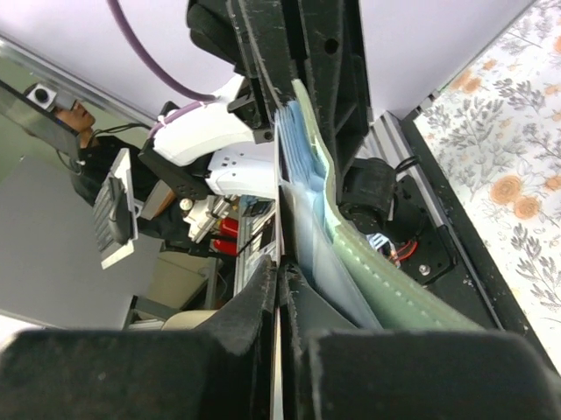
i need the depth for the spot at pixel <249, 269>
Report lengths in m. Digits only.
0.994
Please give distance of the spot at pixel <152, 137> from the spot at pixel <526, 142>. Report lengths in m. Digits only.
0.482
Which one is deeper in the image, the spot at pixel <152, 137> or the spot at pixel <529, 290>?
spot at pixel <152, 137>
